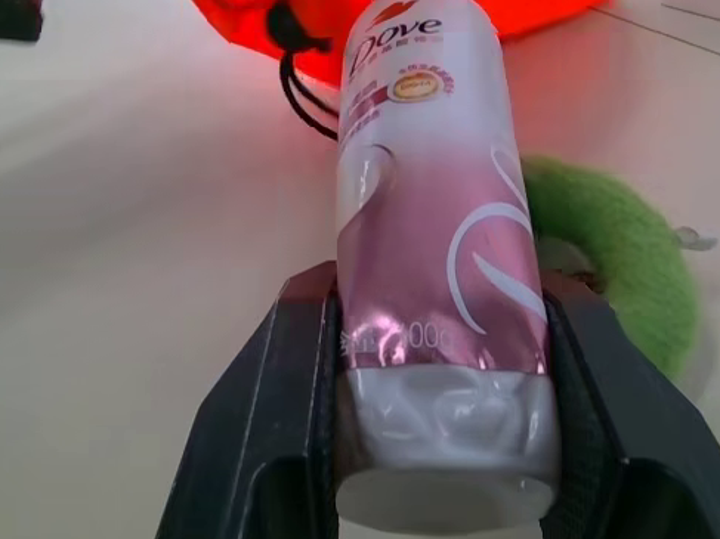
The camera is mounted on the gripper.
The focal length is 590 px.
For this image, determine the depth of the white tube at pixel [432, 185]. Give it in centimetres. Return JSON. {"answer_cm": 8.2}
Is the point at [373, 34] less than 30 cm away from where the picture was taken? Return JSON. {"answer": true}
For the log: distance between the white tube at pixel [432, 185] and the point at [617, 399]? Give it in centimetres. Return JSON. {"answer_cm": 3.7}
Distance from the point at [373, 34] to the point at [473, 321]? Give it in centimetres. Return JSON. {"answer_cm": 7.4}
is the point at [376, 350] further away than 10 cm from cam
Return JSON. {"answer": false}
Estimate depth: the point at [497, 374]. Give it in centimetres. Return JSON. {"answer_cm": 6.7}
what depth is the point at [541, 374] at
Give it in centimetres. Return JSON. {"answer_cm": 6.9}
The point at [617, 399] is how far from the camera? Give it in centimetres. Return JSON. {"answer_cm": 6.1}
